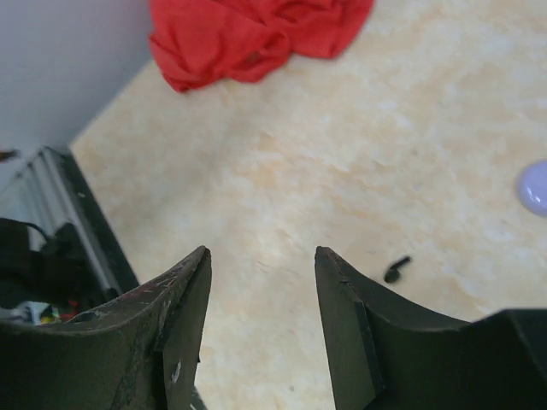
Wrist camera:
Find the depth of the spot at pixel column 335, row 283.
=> About 104 mm
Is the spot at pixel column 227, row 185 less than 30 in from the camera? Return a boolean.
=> True
